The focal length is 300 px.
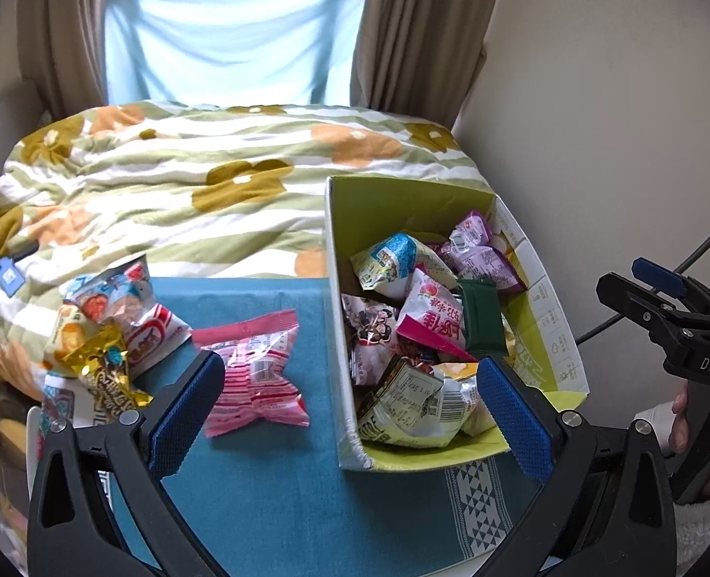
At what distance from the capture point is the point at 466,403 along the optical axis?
0.23 metres

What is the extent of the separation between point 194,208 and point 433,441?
2.405 ft

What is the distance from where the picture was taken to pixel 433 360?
285 millimetres

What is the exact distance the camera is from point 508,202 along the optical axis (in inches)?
40.56

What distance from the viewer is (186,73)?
38.24 inches

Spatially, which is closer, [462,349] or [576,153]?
[462,349]

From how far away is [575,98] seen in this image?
60.5 cm

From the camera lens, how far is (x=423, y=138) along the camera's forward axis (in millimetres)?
1061

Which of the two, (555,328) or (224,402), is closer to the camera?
(224,402)

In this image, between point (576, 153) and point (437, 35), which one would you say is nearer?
point (576, 153)

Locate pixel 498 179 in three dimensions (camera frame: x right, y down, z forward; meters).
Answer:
(0.591, -0.440, 1.073)

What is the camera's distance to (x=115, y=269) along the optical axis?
277 millimetres

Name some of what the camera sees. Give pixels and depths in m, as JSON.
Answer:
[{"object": "flowered green-striped quilt", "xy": [217, 180], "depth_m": 0.757}, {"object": "pink striped packet", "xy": [255, 375], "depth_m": 0.268}, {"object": "dark green packet", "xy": [483, 319], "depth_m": 0.306}, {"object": "yellow-green cardboard box", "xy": [541, 312], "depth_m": 0.311}, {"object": "teal cloth", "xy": [294, 496], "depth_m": 0.258}]

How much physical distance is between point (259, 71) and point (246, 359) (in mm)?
1377

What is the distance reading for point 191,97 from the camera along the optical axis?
1076 millimetres

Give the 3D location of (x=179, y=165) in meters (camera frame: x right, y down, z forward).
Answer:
(-0.528, -0.361, 0.733)

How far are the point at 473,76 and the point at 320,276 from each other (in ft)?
4.15

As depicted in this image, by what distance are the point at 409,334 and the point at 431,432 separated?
95mm
